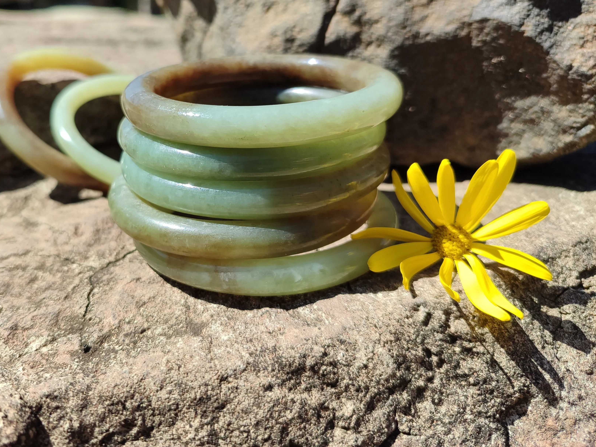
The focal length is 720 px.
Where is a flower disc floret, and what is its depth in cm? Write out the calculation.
Location: (452, 241)
Opposite edges: (430, 234), (471, 247)
Size in the image = √((471 − 430)² + (247 − 234)²) = 43 px
Real size ≈ 1.2 cm
Distance from the camera = focal length × real size / size in the image = 720 × 1.2 / 43 = 20.1 cm
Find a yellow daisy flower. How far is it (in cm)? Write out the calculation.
Location: (461, 233)
Opposite edges: (354, 234), (546, 267)
Size in the image = √((546 − 354)² + (267 − 234)²) = 195 px
Real size ≈ 5.3 cm
Distance from the camera = focal length × real size / size in the image = 720 × 5.3 / 195 = 19.6 cm
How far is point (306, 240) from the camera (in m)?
0.20
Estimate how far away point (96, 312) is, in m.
0.20
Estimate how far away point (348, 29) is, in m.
0.25
